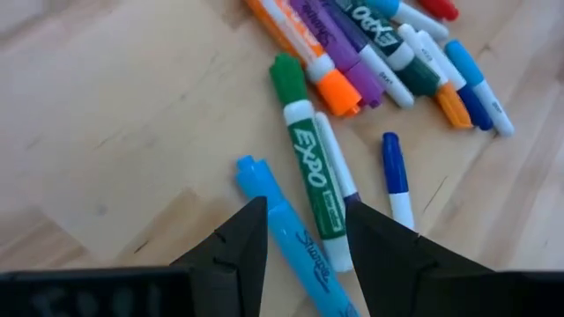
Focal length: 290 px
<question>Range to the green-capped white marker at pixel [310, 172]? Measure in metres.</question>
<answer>It's 0.15 m away.</answer>
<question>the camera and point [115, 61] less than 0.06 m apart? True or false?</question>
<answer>false</answer>
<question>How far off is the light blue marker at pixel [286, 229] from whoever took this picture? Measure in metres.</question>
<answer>Estimated at 0.14 m.</answer>
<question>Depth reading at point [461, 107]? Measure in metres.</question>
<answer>Roughly 0.20 m from the viewpoint.</answer>
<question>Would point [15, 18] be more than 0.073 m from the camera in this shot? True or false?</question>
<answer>true</answer>
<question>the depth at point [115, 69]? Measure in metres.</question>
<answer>Looks like 0.14 m.</answer>
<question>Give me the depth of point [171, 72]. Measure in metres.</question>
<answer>0.15 m, roughly.</answer>
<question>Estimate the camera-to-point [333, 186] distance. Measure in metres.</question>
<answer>I'd say 0.15 m.</answer>
